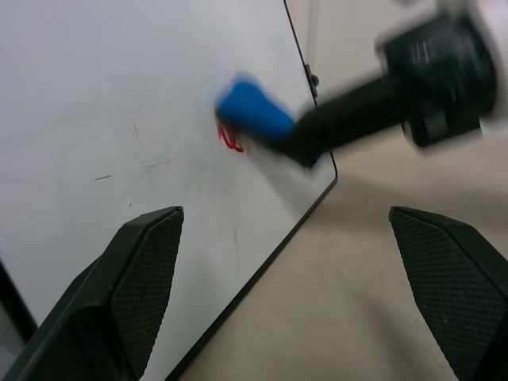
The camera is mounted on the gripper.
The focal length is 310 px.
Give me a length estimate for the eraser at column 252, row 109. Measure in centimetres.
About 3.9 cm, I think.
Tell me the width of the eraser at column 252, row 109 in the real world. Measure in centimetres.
I'd put it at 2.3 cm.
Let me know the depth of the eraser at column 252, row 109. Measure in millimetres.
It's about 169 mm away.
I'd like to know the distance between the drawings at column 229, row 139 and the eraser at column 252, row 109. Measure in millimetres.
It's about 22 mm.
